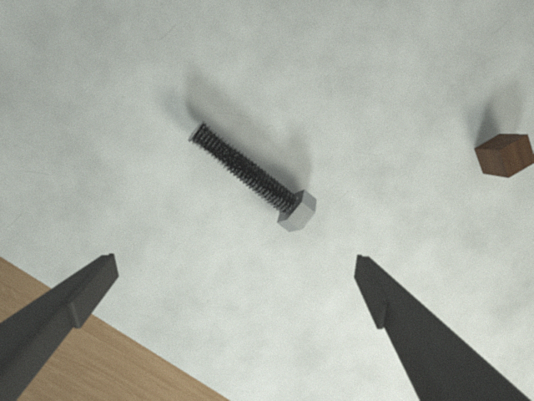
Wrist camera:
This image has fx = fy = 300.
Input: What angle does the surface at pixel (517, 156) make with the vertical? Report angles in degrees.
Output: 90
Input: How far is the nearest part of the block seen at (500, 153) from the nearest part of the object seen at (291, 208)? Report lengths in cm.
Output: 15.5
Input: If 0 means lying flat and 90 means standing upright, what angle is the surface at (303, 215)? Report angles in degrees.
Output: 0
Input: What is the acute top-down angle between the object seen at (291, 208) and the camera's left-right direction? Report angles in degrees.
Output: 39
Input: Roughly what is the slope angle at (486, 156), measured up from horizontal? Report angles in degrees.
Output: 90
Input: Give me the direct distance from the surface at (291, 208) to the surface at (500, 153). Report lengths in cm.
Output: 17.9
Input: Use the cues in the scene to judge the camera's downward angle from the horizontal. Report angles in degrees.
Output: 75
